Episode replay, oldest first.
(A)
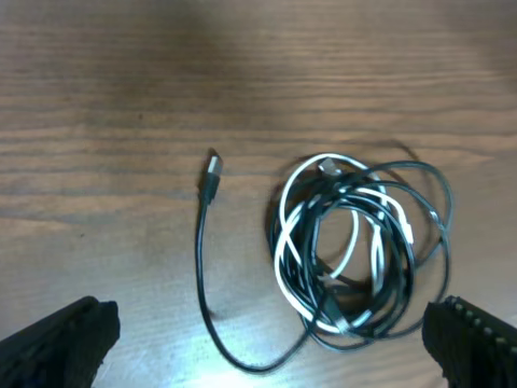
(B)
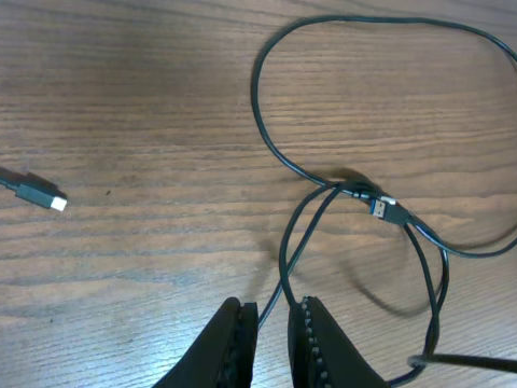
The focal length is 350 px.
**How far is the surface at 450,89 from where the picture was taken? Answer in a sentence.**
The distance from the camera to the surface at 450,89 comes out to 0.341 m.

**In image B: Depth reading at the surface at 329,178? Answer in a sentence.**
From where the picture was taken, the surface at 329,178 is about 0.289 m away.

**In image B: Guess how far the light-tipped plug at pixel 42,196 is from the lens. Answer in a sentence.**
Relative to the camera, the light-tipped plug at pixel 42,196 sits at a depth of 0.222 m.

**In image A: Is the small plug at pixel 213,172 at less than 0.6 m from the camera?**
Yes

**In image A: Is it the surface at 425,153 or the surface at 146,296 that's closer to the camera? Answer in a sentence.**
Between the surface at 425,153 and the surface at 146,296, the lens is nearest to the surface at 146,296.

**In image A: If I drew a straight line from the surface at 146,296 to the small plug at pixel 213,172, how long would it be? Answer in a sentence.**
In the real scene, the surface at 146,296 and the small plug at pixel 213,172 are separated by 0.099 m, point to point.

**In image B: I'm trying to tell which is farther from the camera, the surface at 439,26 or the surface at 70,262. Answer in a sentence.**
For the surface at 439,26 versus the surface at 70,262, the deeper object is the surface at 439,26.

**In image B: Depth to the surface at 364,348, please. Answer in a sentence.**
The photo places the surface at 364,348 at a depth of 0.286 m.

